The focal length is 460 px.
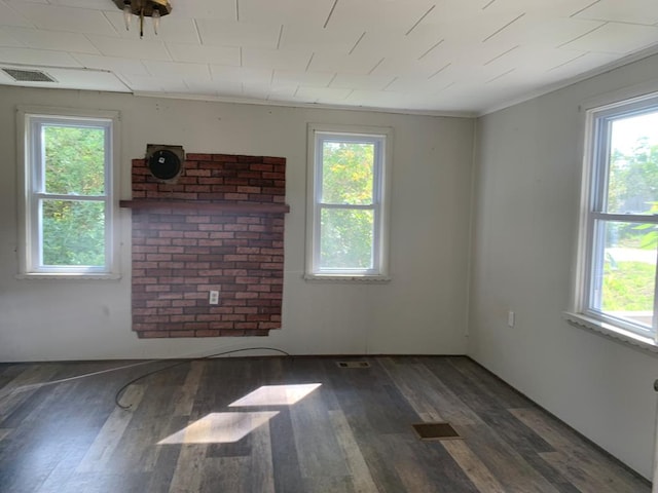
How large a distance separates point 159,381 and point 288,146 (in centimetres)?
221

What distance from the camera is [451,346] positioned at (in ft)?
14.5

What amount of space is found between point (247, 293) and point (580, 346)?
2610 mm

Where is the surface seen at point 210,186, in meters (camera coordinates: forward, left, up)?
(3.96, 1.02, 0.52)

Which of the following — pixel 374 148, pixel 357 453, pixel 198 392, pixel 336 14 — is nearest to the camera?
pixel 336 14

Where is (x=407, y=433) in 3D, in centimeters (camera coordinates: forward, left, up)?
(285, -49, -116)

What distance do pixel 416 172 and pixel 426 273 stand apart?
955mm

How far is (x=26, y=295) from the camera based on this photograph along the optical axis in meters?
3.81

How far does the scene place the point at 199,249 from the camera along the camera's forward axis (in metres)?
4.00

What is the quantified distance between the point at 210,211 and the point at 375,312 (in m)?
1.76

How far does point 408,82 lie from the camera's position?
128 inches

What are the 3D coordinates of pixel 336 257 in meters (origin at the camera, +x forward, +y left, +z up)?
(4.27, -0.07, -0.10)

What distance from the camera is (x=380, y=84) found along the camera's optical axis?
3.32 meters

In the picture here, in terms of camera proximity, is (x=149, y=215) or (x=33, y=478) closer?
(x=33, y=478)

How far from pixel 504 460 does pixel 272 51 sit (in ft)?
8.72

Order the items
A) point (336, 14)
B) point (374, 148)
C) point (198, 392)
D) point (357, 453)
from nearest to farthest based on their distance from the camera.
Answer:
point (336, 14) < point (357, 453) < point (198, 392) < point (374, 148)

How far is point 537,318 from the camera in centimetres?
334

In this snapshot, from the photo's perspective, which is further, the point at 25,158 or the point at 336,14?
the point at 25,158

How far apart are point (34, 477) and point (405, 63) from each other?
301cm

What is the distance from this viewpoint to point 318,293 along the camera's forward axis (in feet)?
13.8

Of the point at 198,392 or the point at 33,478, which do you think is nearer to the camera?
the point at 33,478

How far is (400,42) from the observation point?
8.04 ft

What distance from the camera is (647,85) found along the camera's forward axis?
2.44 meters
